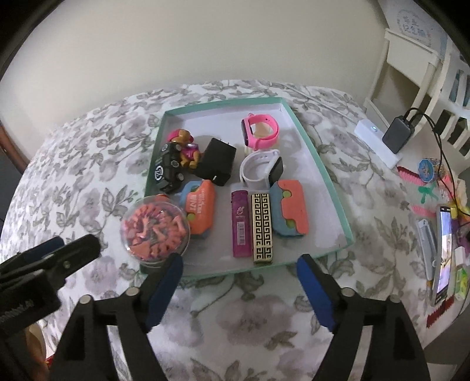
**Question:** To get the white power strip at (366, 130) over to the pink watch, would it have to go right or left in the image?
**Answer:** Left

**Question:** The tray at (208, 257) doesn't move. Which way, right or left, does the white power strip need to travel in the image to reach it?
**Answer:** Left

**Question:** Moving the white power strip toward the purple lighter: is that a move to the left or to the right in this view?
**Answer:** Left

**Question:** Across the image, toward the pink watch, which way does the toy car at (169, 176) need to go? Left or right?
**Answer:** Right

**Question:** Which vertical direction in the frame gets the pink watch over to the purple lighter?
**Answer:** Down

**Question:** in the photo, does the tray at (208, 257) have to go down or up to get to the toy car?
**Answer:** Up

